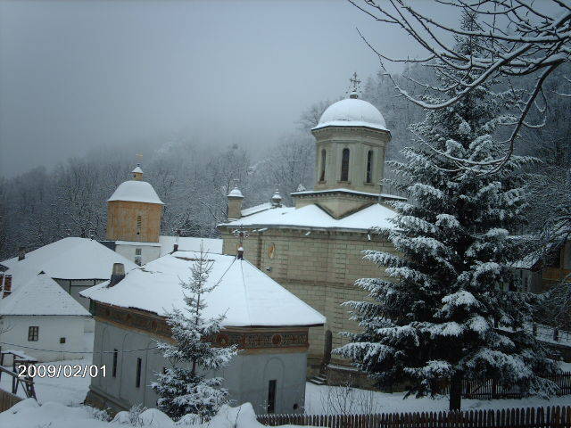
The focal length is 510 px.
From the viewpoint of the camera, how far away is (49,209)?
6794 cm

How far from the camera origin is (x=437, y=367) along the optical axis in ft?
40.2

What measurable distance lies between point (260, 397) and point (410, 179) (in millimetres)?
7630

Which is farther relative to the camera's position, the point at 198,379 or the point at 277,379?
the point at 277,379

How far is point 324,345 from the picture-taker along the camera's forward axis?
2127 centimetres

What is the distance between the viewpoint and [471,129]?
45.7 feet

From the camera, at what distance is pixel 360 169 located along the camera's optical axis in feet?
76.7

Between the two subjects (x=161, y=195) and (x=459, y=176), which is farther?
(x=161, y=195)

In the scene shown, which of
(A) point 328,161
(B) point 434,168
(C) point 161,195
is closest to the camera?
(B) point 434,168

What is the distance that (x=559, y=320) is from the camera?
14438 millimetres

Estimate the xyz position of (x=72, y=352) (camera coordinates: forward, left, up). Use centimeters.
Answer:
(2614, 1087, -709)

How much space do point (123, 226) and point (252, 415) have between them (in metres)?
36.6

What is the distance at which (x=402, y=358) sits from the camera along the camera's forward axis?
1330 cm

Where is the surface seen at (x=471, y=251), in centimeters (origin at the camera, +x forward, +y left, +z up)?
(1300, -473, -94)

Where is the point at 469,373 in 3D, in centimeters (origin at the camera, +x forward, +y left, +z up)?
(1271, -458, -396)

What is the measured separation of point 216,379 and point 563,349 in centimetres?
1593

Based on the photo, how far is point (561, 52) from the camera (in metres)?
4.44

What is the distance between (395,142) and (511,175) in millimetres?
30999

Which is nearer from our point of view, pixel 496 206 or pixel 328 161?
pixel 496 206

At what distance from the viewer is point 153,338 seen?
15977 millimetres

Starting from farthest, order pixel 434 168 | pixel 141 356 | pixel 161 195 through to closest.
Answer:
pixel 161 195 → pixel 141 356 → pixel 434 168

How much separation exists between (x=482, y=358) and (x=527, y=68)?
9617mm

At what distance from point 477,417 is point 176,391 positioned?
6.64 meters
